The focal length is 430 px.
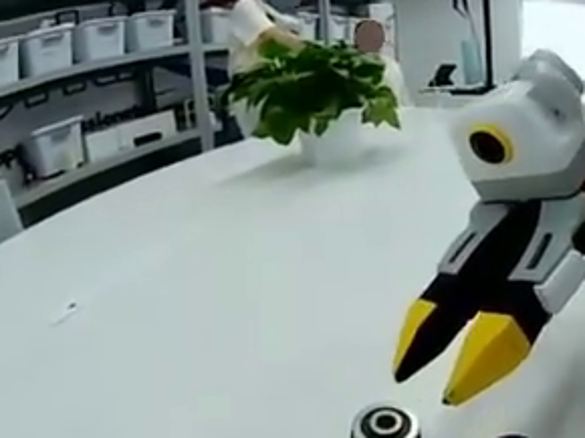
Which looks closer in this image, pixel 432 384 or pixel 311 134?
pixel 432 384

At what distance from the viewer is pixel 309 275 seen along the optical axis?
0.466 metres

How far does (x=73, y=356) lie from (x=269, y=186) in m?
0.535

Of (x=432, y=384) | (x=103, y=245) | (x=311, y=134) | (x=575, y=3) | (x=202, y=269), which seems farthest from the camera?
(x=575, y=3)

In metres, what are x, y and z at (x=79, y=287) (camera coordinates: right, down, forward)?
(-0.305, 0.080, 0.547)

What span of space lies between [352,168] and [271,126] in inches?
7.80

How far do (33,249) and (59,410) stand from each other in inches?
23.24

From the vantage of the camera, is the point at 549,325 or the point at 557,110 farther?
the point at 549,325

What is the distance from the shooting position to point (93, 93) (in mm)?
2570

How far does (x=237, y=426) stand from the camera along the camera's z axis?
0.271m

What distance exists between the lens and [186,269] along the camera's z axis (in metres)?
0.537

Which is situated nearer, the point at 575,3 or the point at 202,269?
the point at 202,269

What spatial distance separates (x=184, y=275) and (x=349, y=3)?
4.458 m

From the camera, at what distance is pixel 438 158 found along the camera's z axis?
3.015ft

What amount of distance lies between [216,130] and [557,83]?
2744mm

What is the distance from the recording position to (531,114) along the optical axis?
0.193 meters

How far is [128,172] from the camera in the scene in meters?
2.680

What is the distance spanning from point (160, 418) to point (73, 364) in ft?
0.494

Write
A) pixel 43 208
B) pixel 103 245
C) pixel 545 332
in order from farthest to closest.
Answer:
pixel 43 208
pixel 103 245
pixel 545 332

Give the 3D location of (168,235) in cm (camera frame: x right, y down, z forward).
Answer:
(-20.2, 2.0, 67.6)

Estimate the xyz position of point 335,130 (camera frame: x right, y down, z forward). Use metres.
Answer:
(0.089, -0.196, 0.926)

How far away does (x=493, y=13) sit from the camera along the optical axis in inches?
180.67

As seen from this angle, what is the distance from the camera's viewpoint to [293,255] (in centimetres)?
52.1
